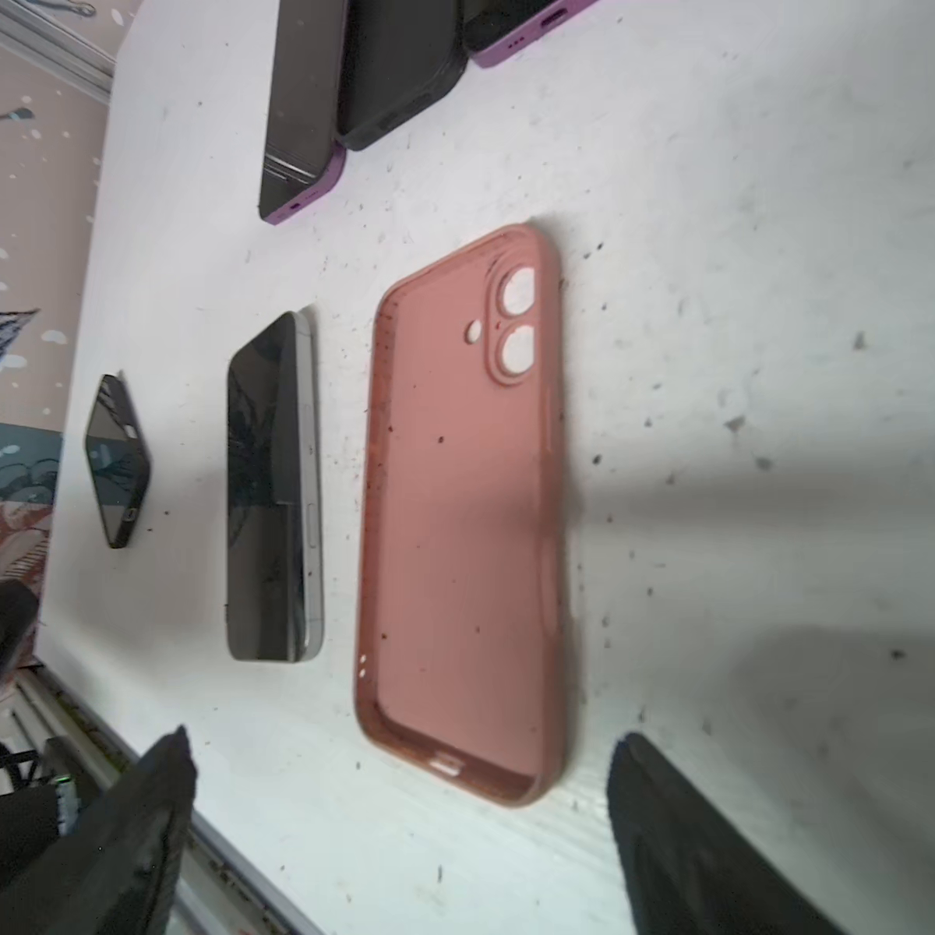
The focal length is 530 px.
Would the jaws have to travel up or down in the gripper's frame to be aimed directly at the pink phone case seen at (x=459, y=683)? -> It's down in the gripper's frame.
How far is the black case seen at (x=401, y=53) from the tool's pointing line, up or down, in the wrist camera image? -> Target offset 12.9 centimeters up.
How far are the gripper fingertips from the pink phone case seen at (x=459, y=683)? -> The gap is 6.9 centimeters.
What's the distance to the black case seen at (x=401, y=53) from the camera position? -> Looks like 21.4 centimeters.
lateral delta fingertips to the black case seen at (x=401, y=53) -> Just about 0.3 centimeters to the right.
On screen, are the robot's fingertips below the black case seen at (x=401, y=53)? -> Yes.
